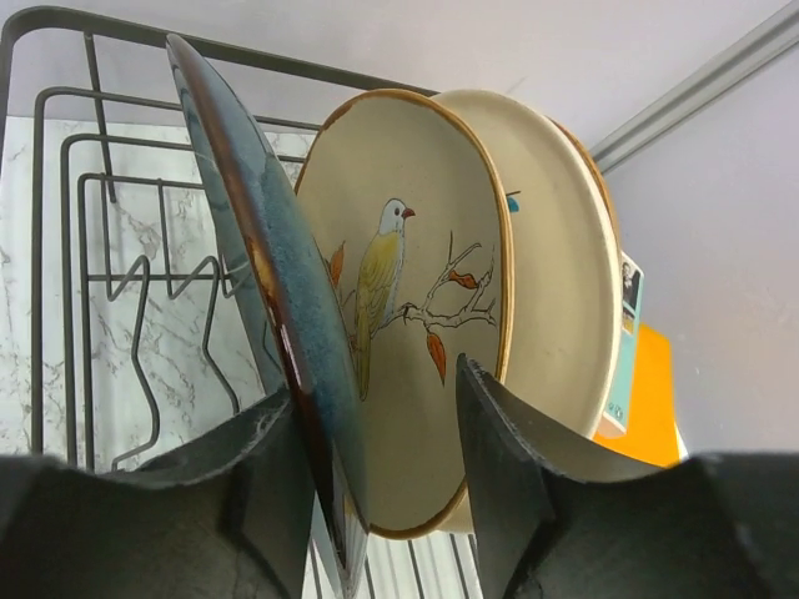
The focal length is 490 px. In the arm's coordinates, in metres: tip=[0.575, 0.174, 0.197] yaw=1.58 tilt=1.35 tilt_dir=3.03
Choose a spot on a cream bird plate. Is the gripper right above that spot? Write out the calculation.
Cream bird plate: pixel (401, 196)
Where the gripper would land: (256, 451)
Gap right in the image ≈ 0.014 m
Gap up in the image ≈ 0.082 m
Image right, in the arm's axes = (cos(yaw), sin(yaw)) = (cos(1.58), sin(1.58)) = (-0.009, 1.000)
Image up, in the arm's axes = (-sin(yaw), cos(yaw)) = (-1.000, -0.009)
Move = gap right × image right + gap up × image up = 0.014 × (-0.009, 1.000) + 0.082 × (-1.000, -0.009) = (-0.082, 0.013) m
Target = tip + move = (0.575, 0.174) + (-0.082, 0.013) = (0.493, 0.187) m
Length of the move = √((-0.082)² + 0.013²) = 0.083 m
Lined up (within 0.02 m)? 0.083 ≥ 0.02, so no
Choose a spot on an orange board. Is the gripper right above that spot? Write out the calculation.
Orange board: pixel (651, 439)
Where the gripper would land: (256, 451)
Gap right in the image ≈ 0.364 m
Gap up in the image ≈ 0.036 m
Image right, in the arm's axes = (cos(yaw), sin(yaw)) = (cos(1.58), sin(1.58)) = (-0.009, 1.000)
Image up, in the arm's axes = (-sin(yaw), cos(yaw)) = (-1.000, -0.009)
Move = gap right × image right + gap up × image up = 0.364 × (-0.009, 1.000) + 0.036 × (-1.000, -0.009) = (-0.039, 0.364) m
Target = tip + move = (0.575, 0.174) + (-0.039, 0.364) = (0.536, 0.538) m
Length of the move = √((-0.039)² + 0.364²) = 0.366 m
Lined up (within 0.02 m)? 0.366 ≥ 0.02, so no
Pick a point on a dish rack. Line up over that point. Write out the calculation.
Dish rack: pixel (79, 243)
Where the gripper would land: (256, 451)
Gap right in the image ≈ -0.116 m
Gap up in the image ≈ 0.107 m
Image right, in the arm's axes = (cos(yaw), sin(yaw)) = (cos(1.58), sin(1.58)) = (-0.009, 1.000)
Image up, in the arm's axes = (-sin(yaw), cos(yaw)) = (-1.000, -0.009)
Move = gap right × image right + gap up × image up = -0.116 × (-0.009, 1.000) + 0.107 × (-1.000, -0.009) = (-0.106, -0.117) m
Target = tip + move = (0.575, 0.174) + (-0.106, -0.117) = (0.469, 0.057) m
Length of the move = √((-0.106)² + (-0.117)²) = 0.158 m
Already lined up (within 0.02 m)? 0.158 ≥ 0.02, so no
